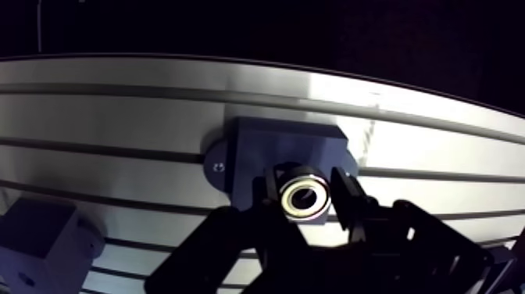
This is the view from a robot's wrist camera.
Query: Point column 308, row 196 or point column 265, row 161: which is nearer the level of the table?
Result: point column 265, row 161
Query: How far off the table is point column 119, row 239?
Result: 0.0 cm
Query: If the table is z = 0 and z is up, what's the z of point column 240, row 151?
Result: 2.4 cm
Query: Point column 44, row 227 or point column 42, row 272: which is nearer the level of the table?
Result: point column 44, row 227
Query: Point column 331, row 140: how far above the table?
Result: 2.3 cm
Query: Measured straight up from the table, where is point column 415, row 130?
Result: 0.0 cm
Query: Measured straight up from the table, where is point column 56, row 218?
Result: 2.1 cm
